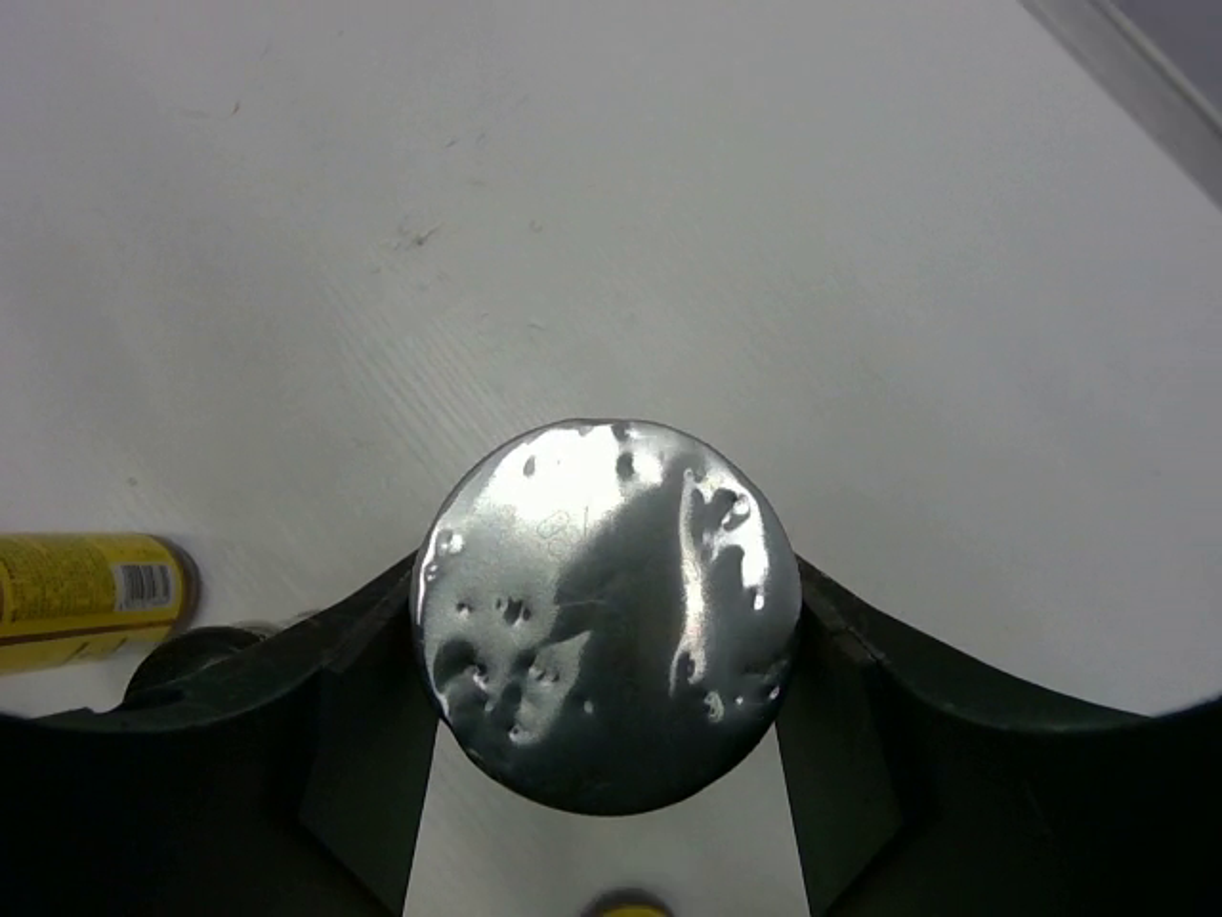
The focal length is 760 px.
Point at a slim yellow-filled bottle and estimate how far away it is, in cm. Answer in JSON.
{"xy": [83, 597], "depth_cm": 21.4}
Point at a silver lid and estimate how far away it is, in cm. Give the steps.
Pixel: (608, 593)
Edges: (605, 421), (605, 812)
Size in the image = 812 − 421 = 391 px
Actual size ≈ 5.5 cm
Distance from the camera = focal length × actual size ÷ size in the image = 760 × 5.5 ÷ 391 = 10.7 cm
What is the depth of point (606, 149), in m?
0.316
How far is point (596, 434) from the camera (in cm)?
11.3
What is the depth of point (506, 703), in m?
0.104
